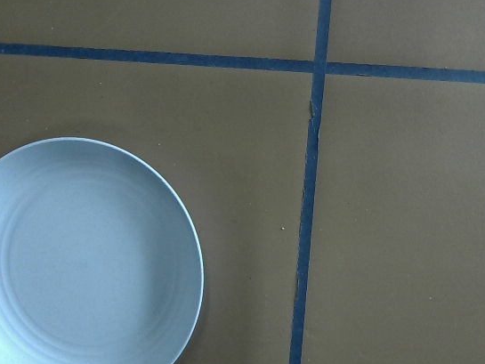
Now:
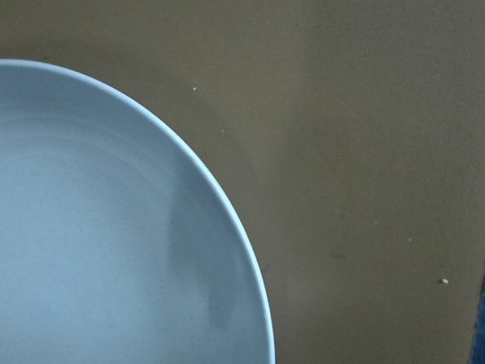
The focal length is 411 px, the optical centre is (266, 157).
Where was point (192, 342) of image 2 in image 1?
[164, 271]
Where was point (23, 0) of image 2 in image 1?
[64, 102]
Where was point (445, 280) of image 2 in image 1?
[283, 228]
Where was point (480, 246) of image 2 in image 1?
[297, 210]
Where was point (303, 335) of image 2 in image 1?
[220, 262]
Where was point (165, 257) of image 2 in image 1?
[148, 229]
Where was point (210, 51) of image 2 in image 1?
[165, 125]
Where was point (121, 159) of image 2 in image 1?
[123, 181]
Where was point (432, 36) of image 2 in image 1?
[268, 116]
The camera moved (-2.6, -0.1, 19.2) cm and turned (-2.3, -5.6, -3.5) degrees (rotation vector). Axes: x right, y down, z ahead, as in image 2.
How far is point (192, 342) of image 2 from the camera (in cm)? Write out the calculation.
Match in image 1: (164, 271)
Lens distortion: small
With the camera's turn undone = (164, 271) rotated by (2.3, 5.6, 3.5) degrees = (201, 246)
Parallax in y = 246 − 342 = -96 px
Pixels from centre = 246 − 157 = 89 px
Depth = (focal length × move down − pixels from centre × move ahead) / parallax = (411 × (-0.1) − 89 × 19.2) / (-96) = (-41.1 − 1708.8) / (-96) = -1749.9 / (-96) = 18.2 cm
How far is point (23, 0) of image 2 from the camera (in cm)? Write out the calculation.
Match in image 1: (64, 102)
Lens distortion: small
With the camera's turn undone = (64, 102) rotated by (2.3, 5.6, 3.5) degrees = (115, 77)
Parallax in x = 115 − 23 = 92 px
Pixels from centre = 115 − 266 = -151 px
Depth = (focal length × move right − pixels from centre × move ahead) / parallax = (411 × (-2.6) − (-151) × 19.2) / 92 = (-1068.6 − (-2899.2)) / 92 = 1830.6 / 92 = 19.9 cm
